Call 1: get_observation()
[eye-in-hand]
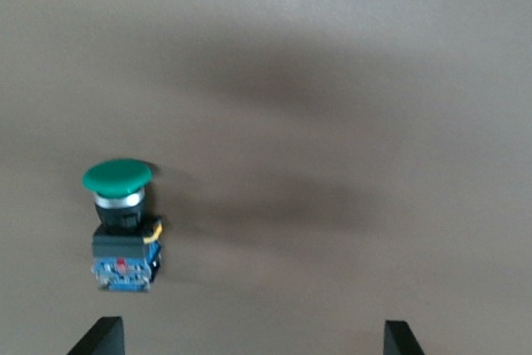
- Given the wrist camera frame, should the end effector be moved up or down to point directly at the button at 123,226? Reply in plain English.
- Direction: up.
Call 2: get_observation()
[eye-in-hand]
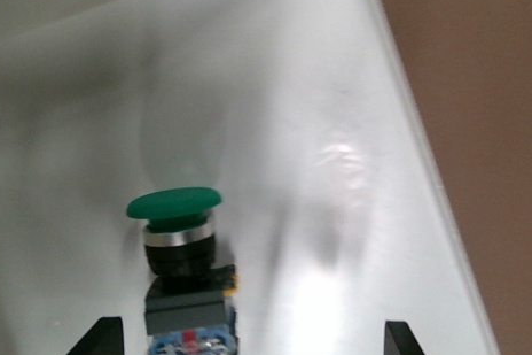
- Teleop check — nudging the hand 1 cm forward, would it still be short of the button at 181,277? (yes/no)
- Yes
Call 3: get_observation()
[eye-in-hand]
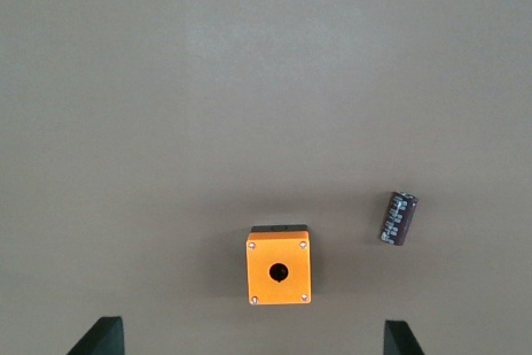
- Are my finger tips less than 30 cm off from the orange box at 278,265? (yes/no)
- No
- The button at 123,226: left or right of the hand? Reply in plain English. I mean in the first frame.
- Left, no doubt.
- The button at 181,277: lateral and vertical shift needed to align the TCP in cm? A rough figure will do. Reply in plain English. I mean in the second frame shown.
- Approximately 3 cm left and 1 cm up.
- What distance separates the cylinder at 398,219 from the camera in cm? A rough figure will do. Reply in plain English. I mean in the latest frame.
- The cylinder at 398,219 sits about 54 cm away.
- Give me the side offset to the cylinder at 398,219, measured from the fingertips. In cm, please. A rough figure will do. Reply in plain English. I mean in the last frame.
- Just about 15 cm right.
